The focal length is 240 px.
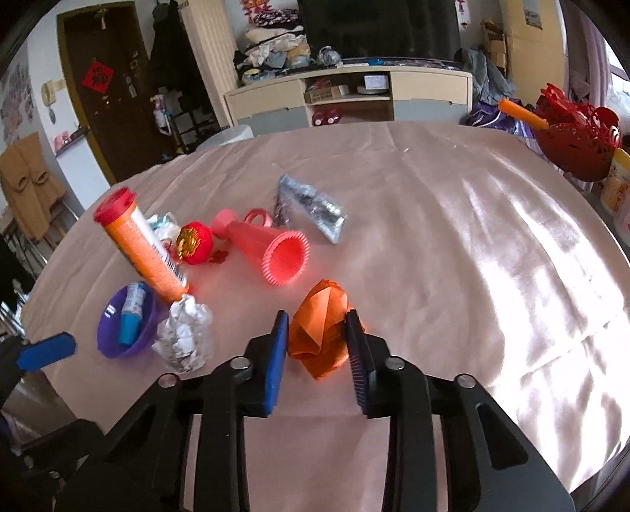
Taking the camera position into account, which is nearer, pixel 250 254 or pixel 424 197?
pixel 250 254

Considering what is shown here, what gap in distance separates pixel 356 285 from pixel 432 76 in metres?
1.36

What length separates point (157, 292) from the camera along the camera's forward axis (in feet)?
0.48

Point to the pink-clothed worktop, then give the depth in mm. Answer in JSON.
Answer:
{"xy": [452, 244], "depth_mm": 155}

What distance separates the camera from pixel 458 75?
83.3cm

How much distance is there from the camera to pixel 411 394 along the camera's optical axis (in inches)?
2.36

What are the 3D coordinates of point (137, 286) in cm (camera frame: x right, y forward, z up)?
(-14.3, 15.8, -2.2)

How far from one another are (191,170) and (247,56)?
4.830 ft

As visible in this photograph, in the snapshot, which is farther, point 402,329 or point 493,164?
point 493,164

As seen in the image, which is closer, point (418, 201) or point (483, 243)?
point (483, 243)

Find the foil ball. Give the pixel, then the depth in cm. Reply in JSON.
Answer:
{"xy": [182, 333], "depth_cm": 11.0}

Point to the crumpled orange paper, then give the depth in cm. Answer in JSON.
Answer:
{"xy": [321, 329], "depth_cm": 11.1}

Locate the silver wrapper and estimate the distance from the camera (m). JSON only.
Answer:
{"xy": [315, 207], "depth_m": 0.165}

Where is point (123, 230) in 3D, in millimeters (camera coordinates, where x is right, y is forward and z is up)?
(-112, 109, 17)

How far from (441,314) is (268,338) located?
95 millimetres

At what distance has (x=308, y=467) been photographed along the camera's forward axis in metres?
0.08

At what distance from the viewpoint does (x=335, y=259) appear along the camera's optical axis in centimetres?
16.7

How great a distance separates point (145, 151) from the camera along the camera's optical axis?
1.69 metres

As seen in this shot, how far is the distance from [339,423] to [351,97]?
1.49 metres

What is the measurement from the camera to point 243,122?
128.1 centimetres

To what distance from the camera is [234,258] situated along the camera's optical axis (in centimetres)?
18.8
